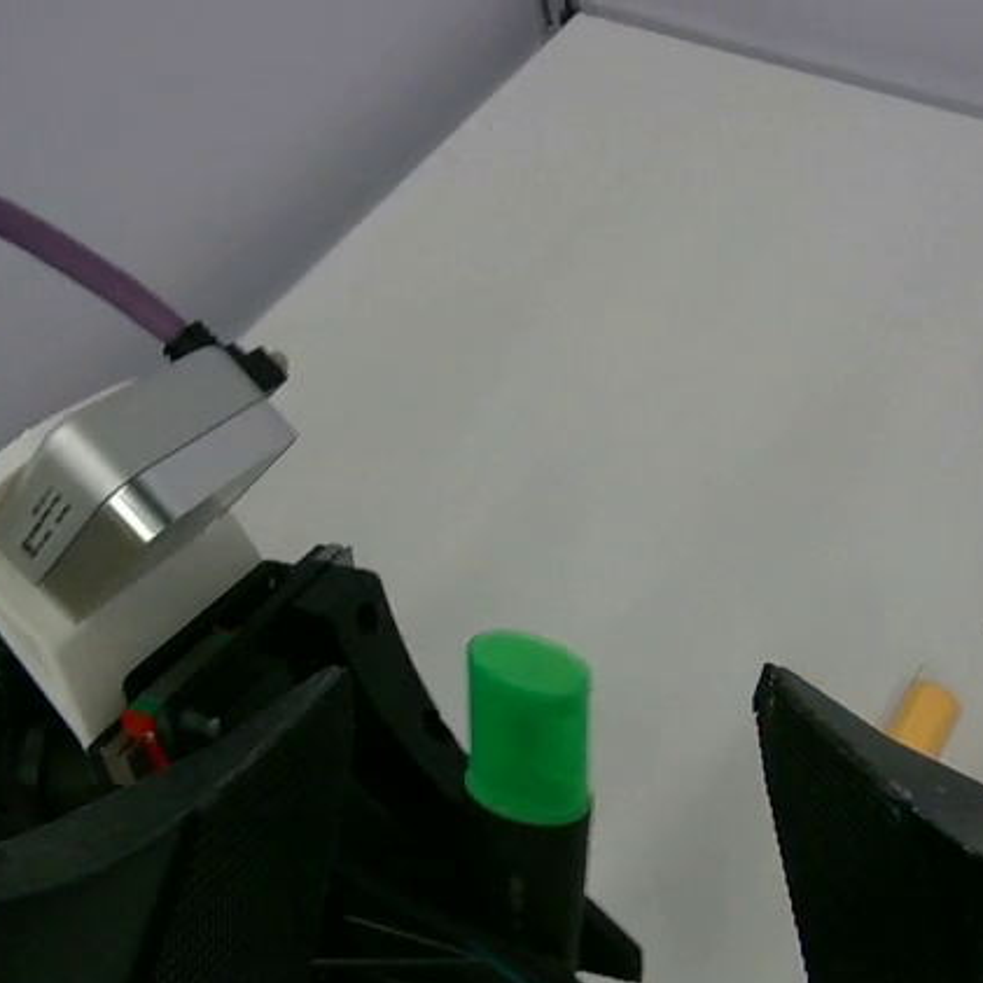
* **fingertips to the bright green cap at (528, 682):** 18 millimetres
